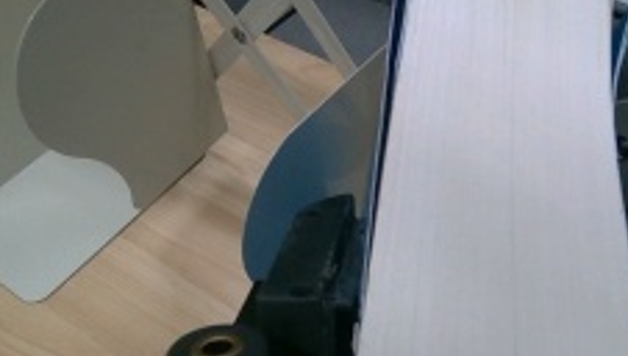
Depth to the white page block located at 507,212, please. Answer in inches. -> I'd say 2.9 in.
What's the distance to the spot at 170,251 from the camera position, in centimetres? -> Maybe 36.2 cm.
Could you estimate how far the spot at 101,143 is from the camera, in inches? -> The spot at 101,143 sits about 12.2 in away.
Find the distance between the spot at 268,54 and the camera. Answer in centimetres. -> The spot at 268,54 sits about 46.1 cm away.
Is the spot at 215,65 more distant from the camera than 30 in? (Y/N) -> N
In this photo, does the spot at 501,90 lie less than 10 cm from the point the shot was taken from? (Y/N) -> Y
